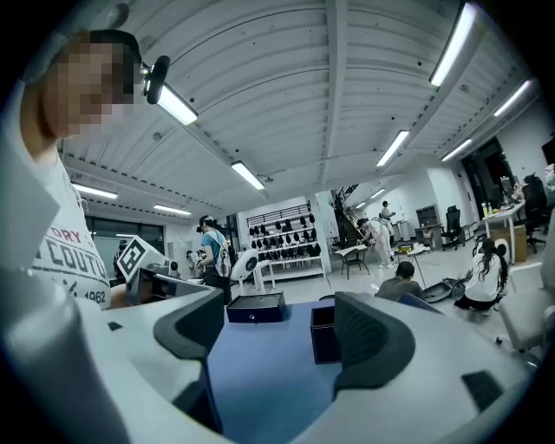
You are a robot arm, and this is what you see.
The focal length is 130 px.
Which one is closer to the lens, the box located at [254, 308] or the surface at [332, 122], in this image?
The box located at [254, 308]
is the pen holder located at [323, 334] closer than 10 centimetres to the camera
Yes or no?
No
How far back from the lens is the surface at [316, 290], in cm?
256.2 centimetres
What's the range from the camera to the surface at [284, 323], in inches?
17.4 inches
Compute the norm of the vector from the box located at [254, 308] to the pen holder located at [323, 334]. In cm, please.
32.9 centimetres
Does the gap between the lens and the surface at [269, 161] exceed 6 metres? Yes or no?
No
